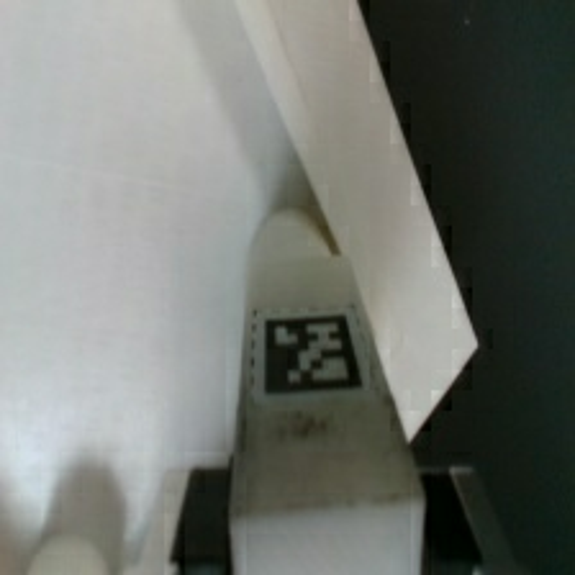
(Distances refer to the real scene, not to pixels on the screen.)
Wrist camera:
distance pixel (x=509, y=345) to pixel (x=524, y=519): 5.5 centimeters.
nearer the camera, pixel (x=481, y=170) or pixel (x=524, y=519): Pixel (x=481, y=170).
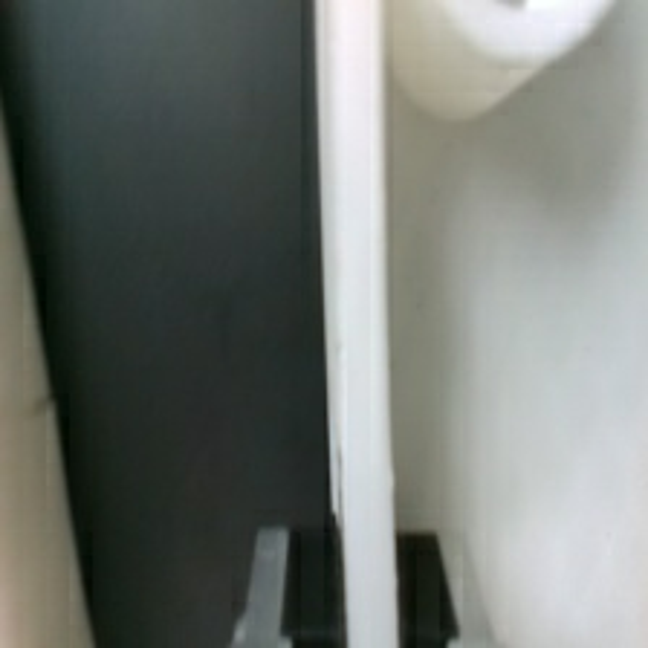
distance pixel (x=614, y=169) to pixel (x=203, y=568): 12.0 centimeters.
